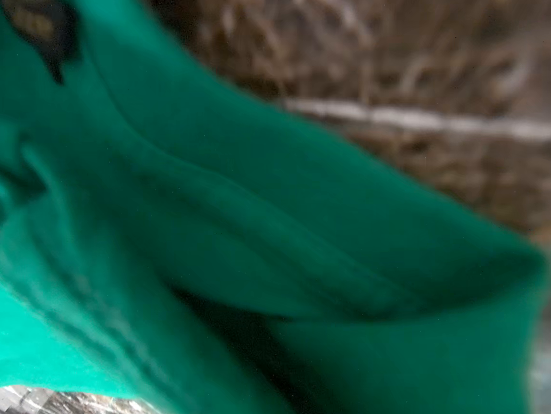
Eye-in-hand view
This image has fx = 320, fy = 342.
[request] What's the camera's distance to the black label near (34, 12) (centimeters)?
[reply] 4.9 centimeters
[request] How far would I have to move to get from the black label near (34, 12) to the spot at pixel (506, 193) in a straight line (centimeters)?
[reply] 7.4 centimeters
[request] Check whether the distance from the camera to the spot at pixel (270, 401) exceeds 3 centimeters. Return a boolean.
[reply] true
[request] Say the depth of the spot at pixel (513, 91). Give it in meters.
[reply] 0.039 meters
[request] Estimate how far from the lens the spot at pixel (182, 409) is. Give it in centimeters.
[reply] 6.7 centimeters
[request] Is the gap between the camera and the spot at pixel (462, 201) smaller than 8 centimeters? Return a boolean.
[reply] true
